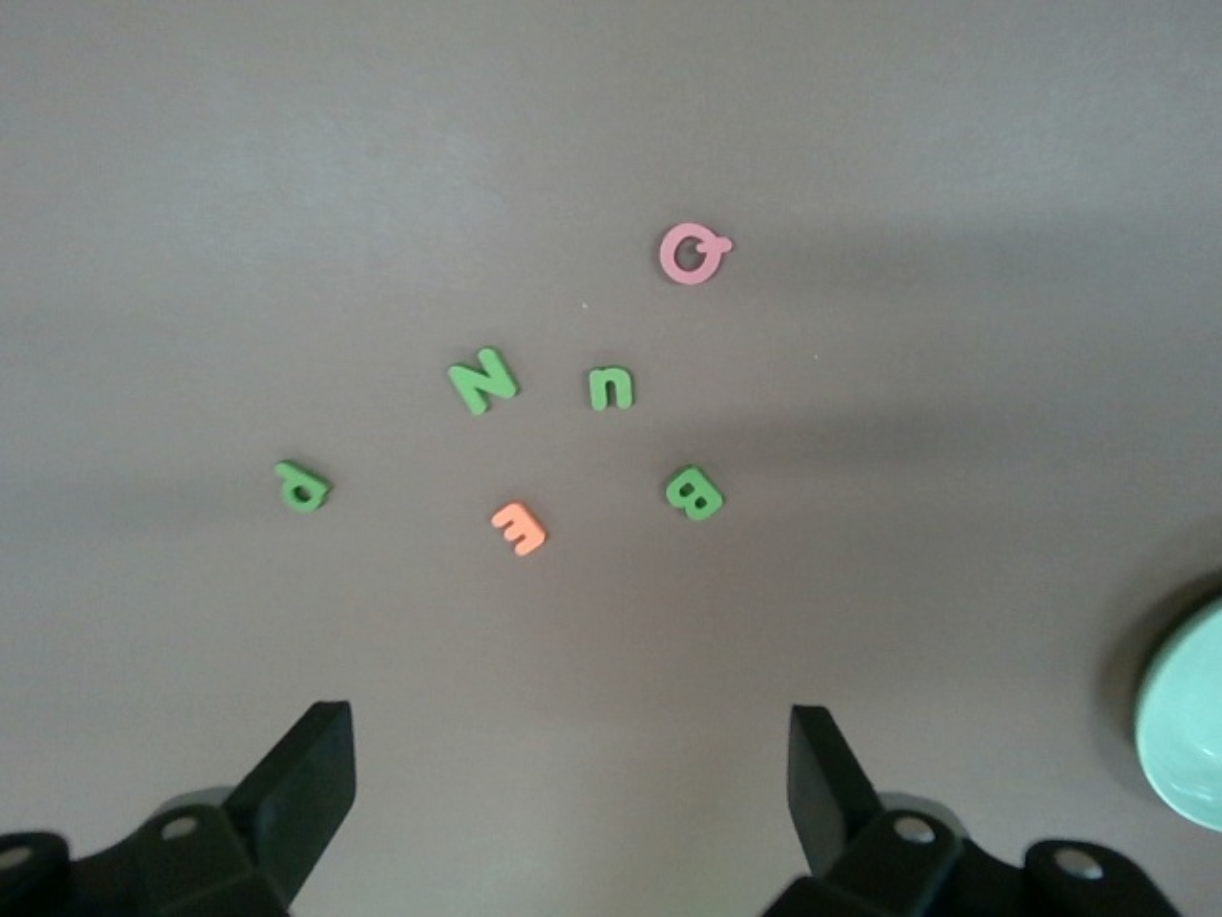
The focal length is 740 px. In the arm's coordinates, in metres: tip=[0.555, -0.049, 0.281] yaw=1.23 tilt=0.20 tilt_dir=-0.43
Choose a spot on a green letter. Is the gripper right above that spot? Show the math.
Green letter: pixel (468, 381)
Going straight down, the gripper lands at: (608, 433)
Error right in the picture ≈ -0.079 m
Error up in the picture ≈ 0.035 m
Picture right, in the arm's axes = (cos(yaw), sin(yaw)) = (cos(1.23), sin(1.23)) = (0.334, 0.942)
Picture up, in the arm's axes = (-sin(yaw), cos(yaw)) = (-0.942, 0.334)
Move = error right × picture right + error up × picture up = -0.079 × (0.334, 0.942) + 0.035 × (-0.942, 0.334) = (-0.059, -0.063) m
Target = tip + move = (0.555, -0.049) + (-0.059, -0.063) = (0.496, -0.112) m
Length of the move = √((-0.059)² + (-0.063)²) = 0.086 m
Lined up (within 0.02 m)? 0.086 ≥ 0.02, so no
